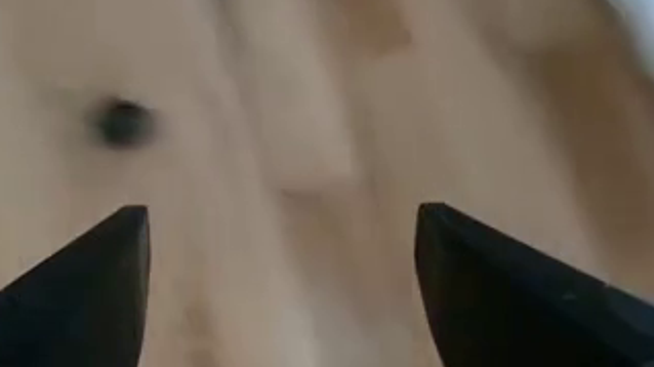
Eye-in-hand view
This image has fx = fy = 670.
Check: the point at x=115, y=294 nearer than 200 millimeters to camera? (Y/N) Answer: Y.
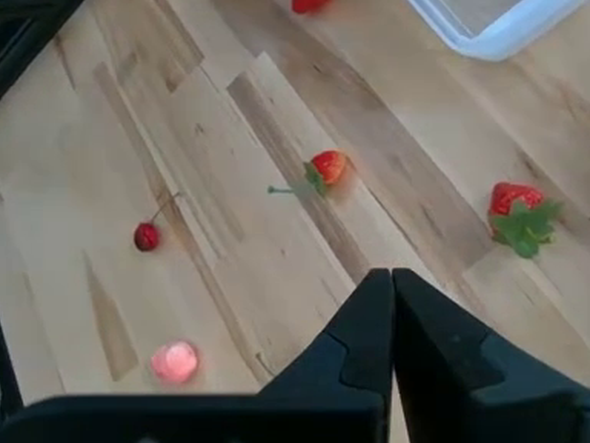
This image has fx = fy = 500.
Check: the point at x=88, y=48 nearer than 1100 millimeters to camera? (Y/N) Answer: Y.
